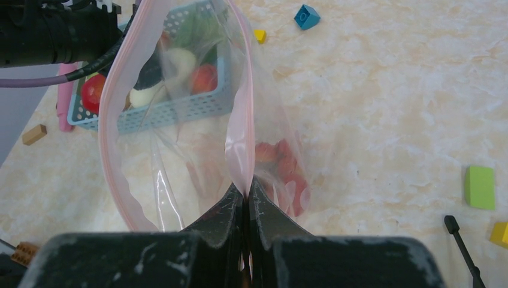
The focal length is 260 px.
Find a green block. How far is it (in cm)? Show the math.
Position in the image: (478, 185)
Edge pixels: (479, 166), (479, 207)
Size in pixels = 207 - 166 = 41 px
Physical size ≈ 5.3 cm
Depth = focal length × physical size / size in pixels = 260 × 5.3 / 41 = 33.6 cm
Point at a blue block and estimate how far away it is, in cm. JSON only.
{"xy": [307, 17], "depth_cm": 48.0}
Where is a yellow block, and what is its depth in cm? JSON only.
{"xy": [260, 33], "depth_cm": 50.7}
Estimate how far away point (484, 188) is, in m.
0.33
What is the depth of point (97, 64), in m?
0.31
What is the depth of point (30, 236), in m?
0.49
